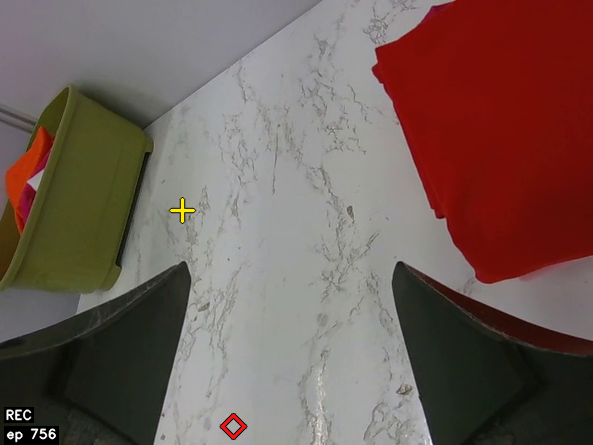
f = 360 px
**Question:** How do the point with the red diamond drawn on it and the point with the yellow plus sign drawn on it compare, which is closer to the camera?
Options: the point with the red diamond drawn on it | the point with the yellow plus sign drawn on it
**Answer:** the point with the red diamond drawn on it

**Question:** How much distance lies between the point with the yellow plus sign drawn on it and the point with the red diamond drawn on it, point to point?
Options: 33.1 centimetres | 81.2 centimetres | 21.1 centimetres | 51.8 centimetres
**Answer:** 33.1 centimetres

